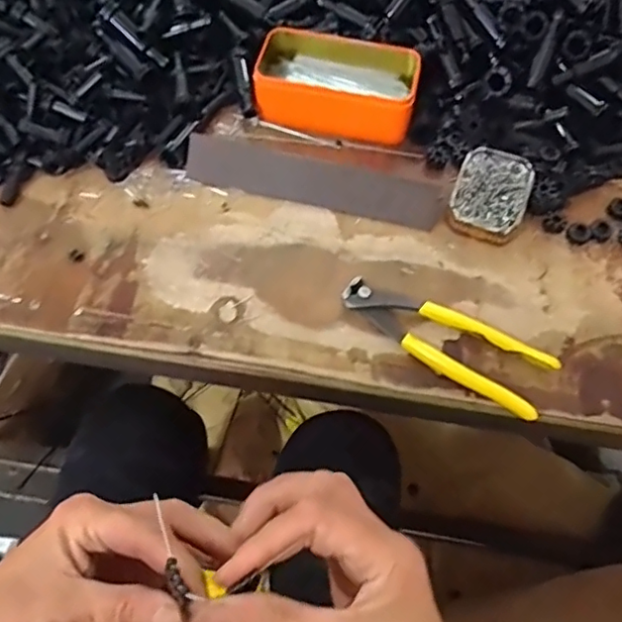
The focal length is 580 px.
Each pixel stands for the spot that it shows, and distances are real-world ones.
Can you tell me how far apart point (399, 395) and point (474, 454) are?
0.706 meters

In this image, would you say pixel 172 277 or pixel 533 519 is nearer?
pixel 172 277

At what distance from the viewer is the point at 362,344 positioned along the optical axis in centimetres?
44.3

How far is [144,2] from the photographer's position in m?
0.550

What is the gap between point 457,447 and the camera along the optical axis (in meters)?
1.074

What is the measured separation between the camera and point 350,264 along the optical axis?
479 mm

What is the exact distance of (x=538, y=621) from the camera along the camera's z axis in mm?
700

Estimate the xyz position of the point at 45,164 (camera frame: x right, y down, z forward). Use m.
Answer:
(-0.224, -0.123, 0.511)

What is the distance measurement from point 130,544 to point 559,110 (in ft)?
1.554

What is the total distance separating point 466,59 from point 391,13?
8.3 cm

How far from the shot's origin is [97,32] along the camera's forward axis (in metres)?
0.540

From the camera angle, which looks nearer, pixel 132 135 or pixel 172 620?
pixel 172 620

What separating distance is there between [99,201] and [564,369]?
0.401 metres

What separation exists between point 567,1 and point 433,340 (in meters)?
0.356

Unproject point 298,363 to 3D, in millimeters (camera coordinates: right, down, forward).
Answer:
(-9, 40, 438)

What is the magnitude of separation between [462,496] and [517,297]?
0.705 metres

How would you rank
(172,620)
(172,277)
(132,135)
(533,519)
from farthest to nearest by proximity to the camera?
(533,519)
(132,135)
(172,277)
(172,620)

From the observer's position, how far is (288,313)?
1.506 feet

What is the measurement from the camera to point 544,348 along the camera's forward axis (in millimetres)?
440

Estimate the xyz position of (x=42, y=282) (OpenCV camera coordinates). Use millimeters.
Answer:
(-209, -22, 470)

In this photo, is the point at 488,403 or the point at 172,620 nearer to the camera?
the point at 172,620

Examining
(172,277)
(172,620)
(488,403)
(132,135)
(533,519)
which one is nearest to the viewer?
(172,620)

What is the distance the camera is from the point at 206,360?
44.3cm
